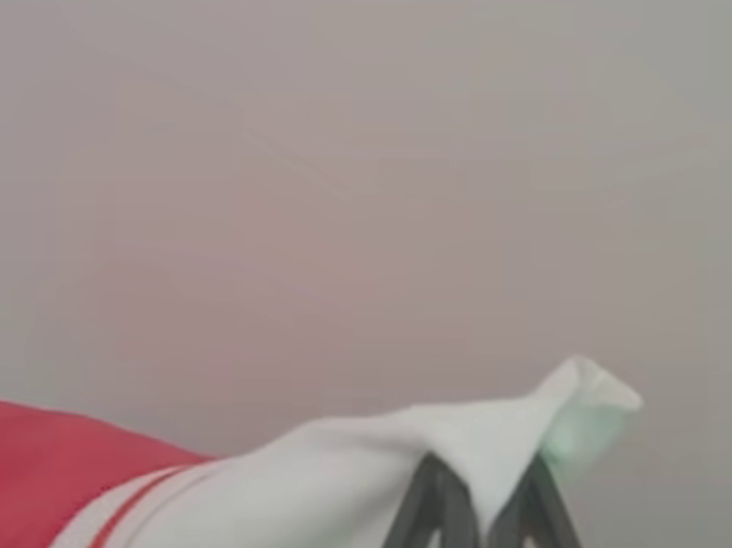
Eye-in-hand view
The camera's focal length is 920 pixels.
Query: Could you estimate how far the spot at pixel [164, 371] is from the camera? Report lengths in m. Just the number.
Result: 0.403
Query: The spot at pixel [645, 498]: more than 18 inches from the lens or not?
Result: no
